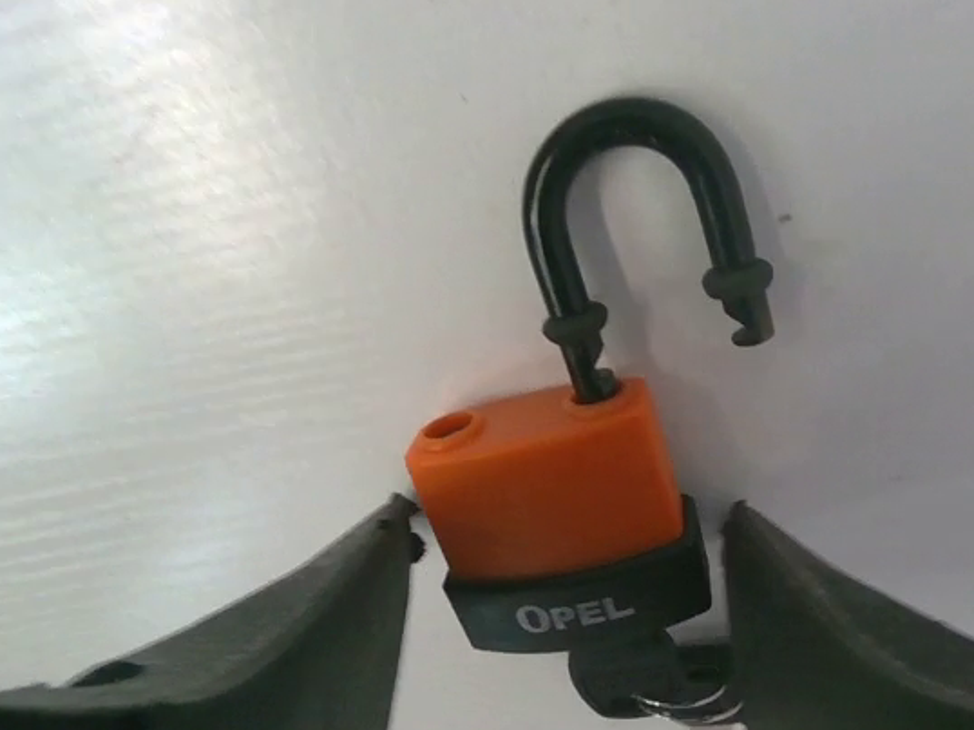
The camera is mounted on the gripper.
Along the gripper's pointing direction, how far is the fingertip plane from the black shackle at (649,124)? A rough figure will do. Approximately 20 millimetres
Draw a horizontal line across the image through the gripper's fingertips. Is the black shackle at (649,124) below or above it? Above
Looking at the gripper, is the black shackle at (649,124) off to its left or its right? Right
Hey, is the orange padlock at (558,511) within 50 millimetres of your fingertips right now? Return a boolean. True
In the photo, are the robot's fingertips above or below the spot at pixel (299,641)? Above
